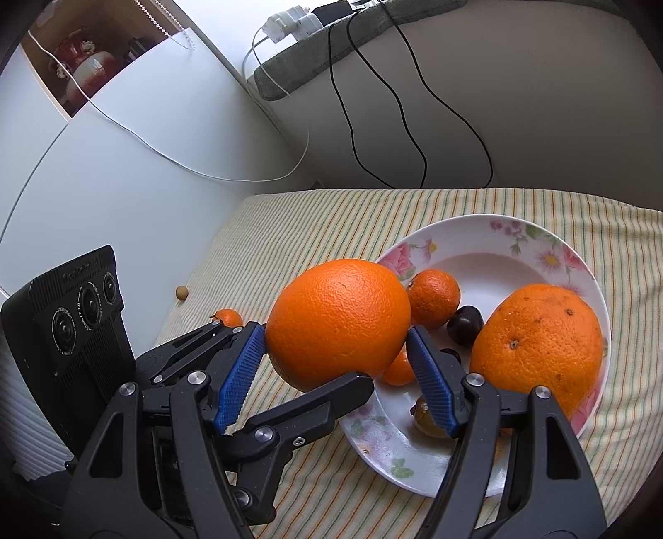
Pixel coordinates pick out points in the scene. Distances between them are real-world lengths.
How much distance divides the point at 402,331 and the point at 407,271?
0.256 ft

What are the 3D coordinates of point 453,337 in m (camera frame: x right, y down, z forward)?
(0.074, 0.046, 0.139)

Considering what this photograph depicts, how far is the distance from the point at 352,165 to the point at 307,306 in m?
0.435

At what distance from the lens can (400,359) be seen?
0.141m

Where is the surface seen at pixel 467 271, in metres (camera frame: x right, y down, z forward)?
(0.095, 0.007, 0.162)

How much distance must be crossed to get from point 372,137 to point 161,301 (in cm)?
48.5

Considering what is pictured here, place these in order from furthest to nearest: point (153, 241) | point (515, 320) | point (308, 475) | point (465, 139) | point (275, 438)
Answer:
point (153, 241), point (465, 139), point (308, 475), point (515, 320), point (275, 438)

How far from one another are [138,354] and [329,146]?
1.845 feet

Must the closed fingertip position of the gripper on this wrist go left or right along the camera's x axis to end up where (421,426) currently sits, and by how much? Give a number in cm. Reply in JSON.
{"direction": "right", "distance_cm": 4.6}

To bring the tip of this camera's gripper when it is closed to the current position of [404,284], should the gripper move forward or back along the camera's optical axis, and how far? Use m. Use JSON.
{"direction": "forward", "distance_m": 0.048}

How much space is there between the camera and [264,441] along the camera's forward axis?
6.5cm

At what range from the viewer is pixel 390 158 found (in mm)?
412

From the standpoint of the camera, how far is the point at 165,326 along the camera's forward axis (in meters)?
0.387

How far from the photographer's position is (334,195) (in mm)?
318

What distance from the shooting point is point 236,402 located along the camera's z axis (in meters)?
0.075

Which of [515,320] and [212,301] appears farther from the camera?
[212,301]

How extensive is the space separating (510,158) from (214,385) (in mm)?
440

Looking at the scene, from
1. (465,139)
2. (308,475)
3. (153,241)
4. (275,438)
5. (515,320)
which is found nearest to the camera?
(275,438)

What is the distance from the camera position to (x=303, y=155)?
553mm

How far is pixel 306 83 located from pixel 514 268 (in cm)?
41.4

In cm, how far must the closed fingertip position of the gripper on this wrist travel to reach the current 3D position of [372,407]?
5.8

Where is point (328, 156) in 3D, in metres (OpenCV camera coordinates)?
(-0.008, -0.218, 0.496)

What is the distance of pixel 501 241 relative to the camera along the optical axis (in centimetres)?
14.7

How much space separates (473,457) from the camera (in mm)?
41

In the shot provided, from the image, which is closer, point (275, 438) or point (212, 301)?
point (275, 438)

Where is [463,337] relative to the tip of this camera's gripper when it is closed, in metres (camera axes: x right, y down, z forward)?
(0.077, 0.008, 0.003)

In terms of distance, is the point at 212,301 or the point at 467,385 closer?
the point at 467,385
